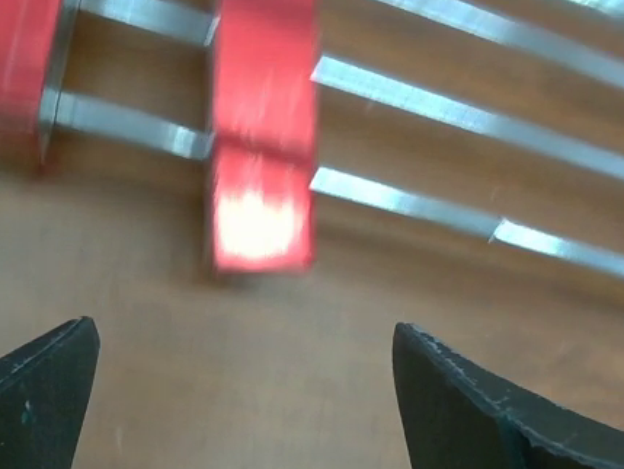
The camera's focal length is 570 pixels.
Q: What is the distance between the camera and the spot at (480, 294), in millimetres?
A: Approx. 318 mm
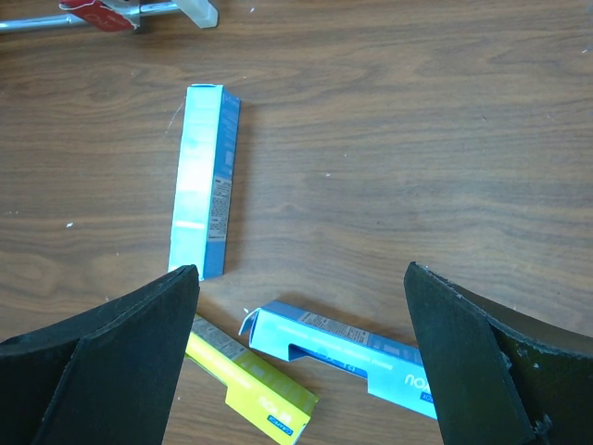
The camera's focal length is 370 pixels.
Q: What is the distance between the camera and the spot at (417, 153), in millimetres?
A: Approx. 288 mm
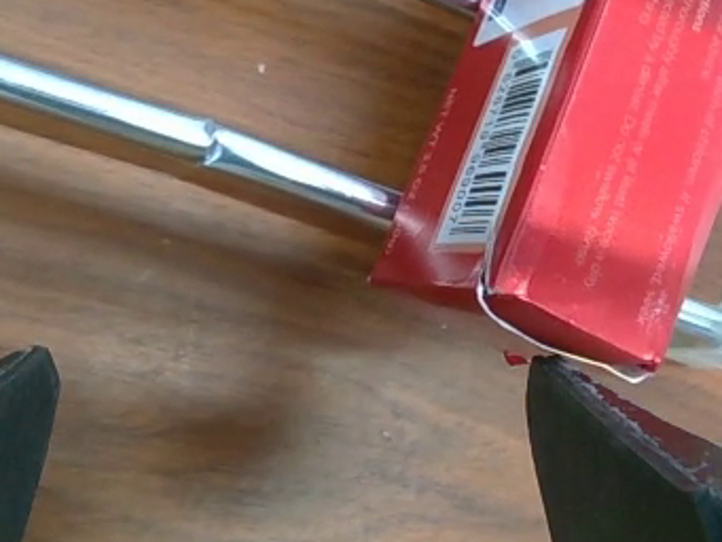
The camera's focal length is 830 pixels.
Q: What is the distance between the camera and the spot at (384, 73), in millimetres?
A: Approx. 211 mm
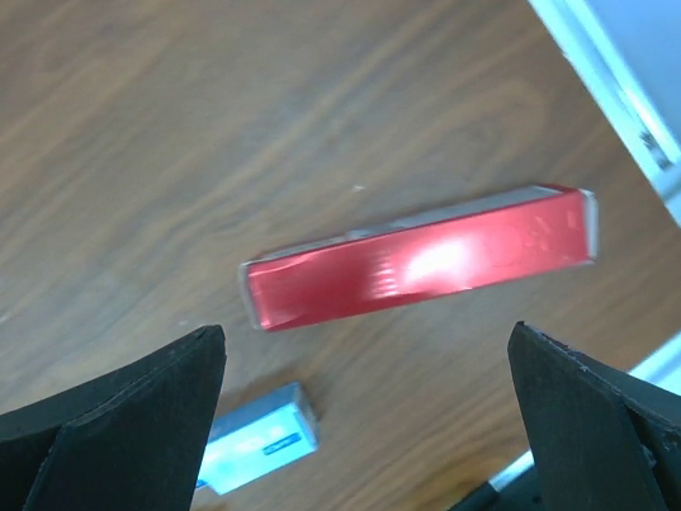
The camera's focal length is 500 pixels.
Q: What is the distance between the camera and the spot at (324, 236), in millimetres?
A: Approx. 310 mm
